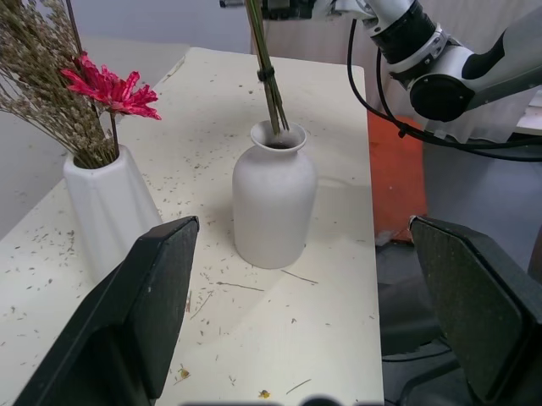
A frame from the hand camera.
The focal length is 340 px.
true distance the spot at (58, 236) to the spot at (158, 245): 0.340m
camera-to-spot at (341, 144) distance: 0.503m
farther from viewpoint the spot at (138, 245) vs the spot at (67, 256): the spot at (67, 256)
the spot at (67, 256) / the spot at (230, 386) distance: 0.210m
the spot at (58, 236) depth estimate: 0.349m
